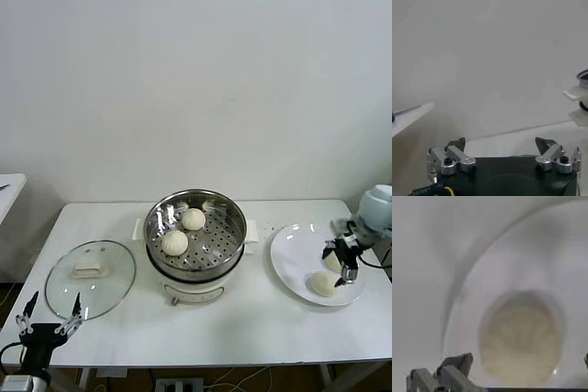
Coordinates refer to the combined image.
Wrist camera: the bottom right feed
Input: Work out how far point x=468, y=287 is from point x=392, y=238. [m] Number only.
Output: 0.10
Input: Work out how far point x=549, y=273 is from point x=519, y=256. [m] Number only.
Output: 0.04
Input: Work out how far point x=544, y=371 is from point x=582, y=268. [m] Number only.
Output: 0.11
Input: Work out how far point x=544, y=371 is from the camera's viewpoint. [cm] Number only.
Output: 31
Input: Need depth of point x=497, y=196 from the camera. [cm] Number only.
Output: 31
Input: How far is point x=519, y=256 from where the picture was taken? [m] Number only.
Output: 0.30
